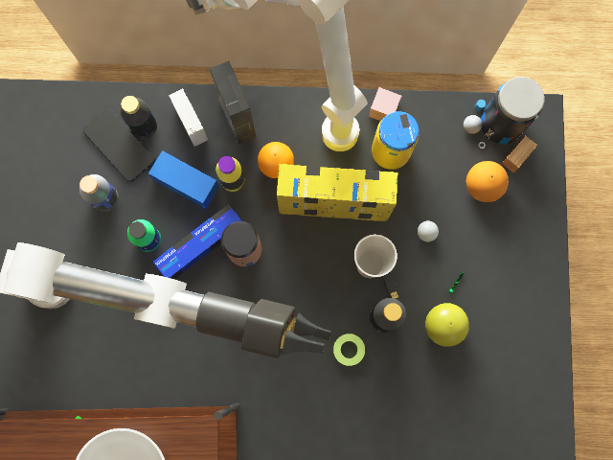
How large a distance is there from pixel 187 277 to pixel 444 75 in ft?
3.909

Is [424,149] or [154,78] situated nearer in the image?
[424,149]

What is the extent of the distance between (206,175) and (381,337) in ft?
1.475

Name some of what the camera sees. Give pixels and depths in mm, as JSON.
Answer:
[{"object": "ball", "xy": [427, 231], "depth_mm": 1432}, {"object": "block", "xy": [384, 103], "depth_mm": 1469}]

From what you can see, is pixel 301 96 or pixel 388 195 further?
pixel 301 96

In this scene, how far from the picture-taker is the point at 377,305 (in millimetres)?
1340

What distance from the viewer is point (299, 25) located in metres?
2.002

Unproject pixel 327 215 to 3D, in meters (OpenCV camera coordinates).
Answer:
(0.039, -0.028, 1.456)

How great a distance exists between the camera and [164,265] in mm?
1418

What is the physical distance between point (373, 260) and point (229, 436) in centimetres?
42.1

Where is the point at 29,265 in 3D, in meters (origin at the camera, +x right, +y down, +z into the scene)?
(-0.388, 0.050, 1.068)

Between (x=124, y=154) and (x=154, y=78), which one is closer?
(x=124, y=154)

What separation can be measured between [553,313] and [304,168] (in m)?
0.553

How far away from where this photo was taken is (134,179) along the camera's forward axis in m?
1.486

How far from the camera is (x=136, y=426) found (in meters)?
1.096

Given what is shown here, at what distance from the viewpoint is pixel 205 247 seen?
1424mm

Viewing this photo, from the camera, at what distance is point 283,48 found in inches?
84.54

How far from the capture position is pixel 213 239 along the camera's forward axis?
4.683 feet
